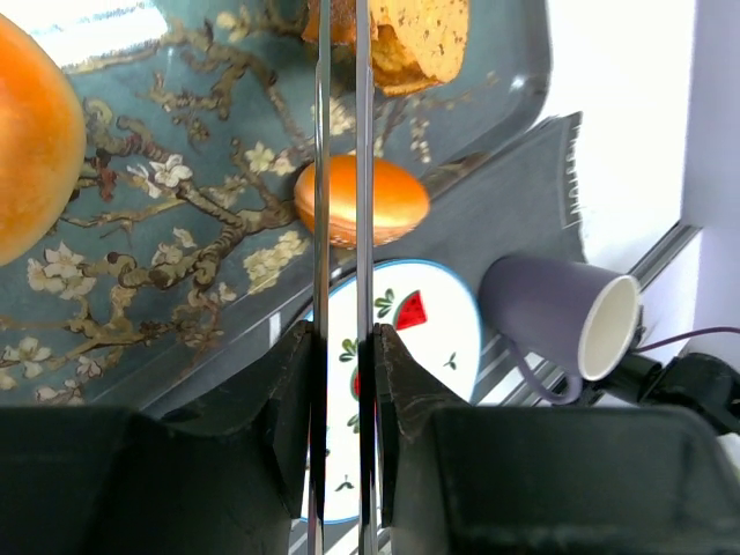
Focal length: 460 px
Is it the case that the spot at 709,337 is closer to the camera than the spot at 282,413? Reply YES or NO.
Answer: NO
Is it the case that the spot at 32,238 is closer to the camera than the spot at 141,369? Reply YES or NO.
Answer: YES
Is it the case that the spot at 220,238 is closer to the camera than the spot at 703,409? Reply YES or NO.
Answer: YES
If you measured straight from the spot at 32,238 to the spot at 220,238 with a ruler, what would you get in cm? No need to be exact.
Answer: Roughly 9cm
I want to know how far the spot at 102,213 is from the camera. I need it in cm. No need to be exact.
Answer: Roughly 20cm
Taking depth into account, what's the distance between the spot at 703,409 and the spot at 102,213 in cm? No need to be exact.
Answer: Roughly 56cm
